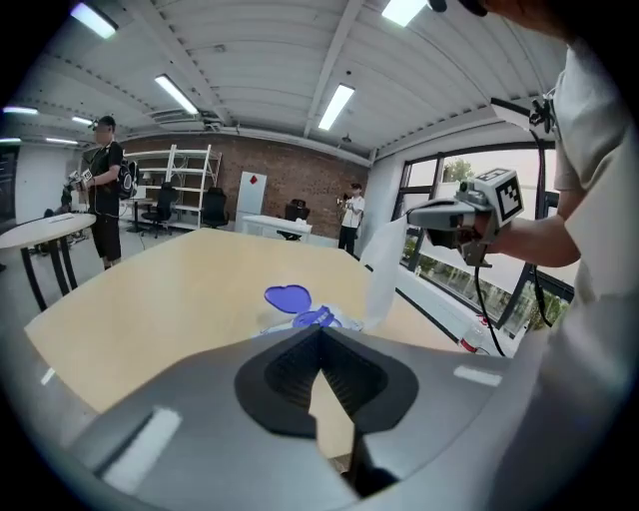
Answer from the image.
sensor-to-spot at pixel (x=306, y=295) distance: 0.3 metres
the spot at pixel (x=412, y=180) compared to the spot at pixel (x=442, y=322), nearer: the spot at pixel (x=442, y=322)
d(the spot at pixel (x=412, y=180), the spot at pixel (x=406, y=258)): 1.7 metres
